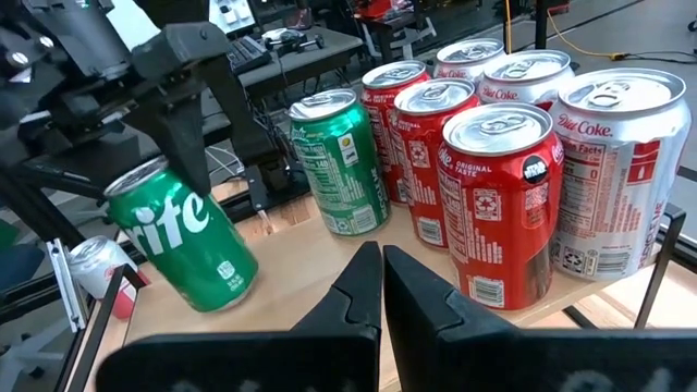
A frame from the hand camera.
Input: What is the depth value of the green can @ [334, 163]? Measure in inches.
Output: Roughly 10.8 in.
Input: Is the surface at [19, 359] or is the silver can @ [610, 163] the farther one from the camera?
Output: The surface at [19, 359].
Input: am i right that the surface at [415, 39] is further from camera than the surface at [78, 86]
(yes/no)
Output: Yes.
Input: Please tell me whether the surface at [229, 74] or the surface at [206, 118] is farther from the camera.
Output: The surface at [206, 118].
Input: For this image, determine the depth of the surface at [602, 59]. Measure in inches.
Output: Roughly 104.9 in.
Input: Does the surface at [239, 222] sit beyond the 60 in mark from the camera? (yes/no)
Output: No.
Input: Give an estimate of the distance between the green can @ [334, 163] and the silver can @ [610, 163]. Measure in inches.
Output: Roughly 6.9 in.
